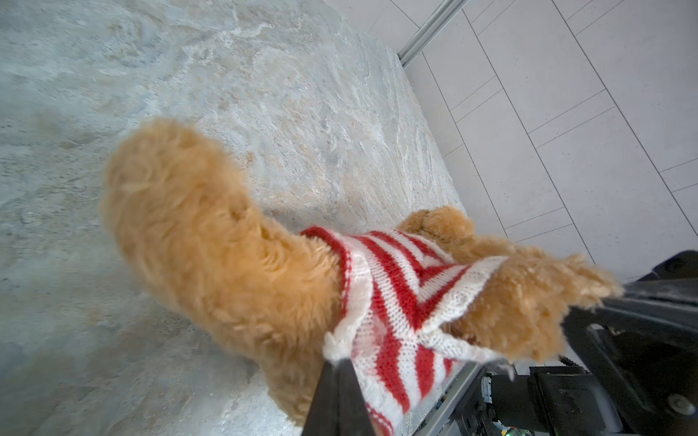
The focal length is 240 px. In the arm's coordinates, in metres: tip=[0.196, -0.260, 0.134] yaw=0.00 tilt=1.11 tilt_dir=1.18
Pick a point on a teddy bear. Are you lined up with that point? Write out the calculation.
Teddy bear: at (415, 297)
Going straight down, the gripper lands at: (228, 378)
Gap right in the image ~ 0.033 m
Gap up in the image ~ 0.029 m
Image right, in the arm's axes = (cos(yaw), sin(yaw)) = (cos(0.00), sin(0.00)) = (1.000, 0.000)
Image up, in the arm's axes = (-sin(yaw), cos(yaw)) = (0.000, 1.000)
Move = gap right * image right + gap up * image up = 0.033 * (1.000, 0.000) + 0.029 * (0.000, 1.000) = (0.033, 0.029) m
Goal = tip + move = (0.196, -0.260) + (0.033, 0.029) = (0.229, -0.231) m
Distance to move = sqrt(0.033**2 + 0.029**2) = 0.044 m
Lined up (within 0.02 m)? 0.044 >= 0.02, so no
